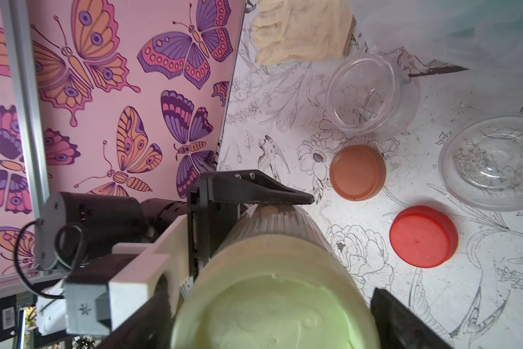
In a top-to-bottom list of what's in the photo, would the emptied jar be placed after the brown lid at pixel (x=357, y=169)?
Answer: no
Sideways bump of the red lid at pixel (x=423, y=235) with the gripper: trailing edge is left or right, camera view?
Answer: left
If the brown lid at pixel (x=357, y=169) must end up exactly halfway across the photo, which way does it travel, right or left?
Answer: left
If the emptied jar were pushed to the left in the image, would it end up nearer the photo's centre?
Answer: yes
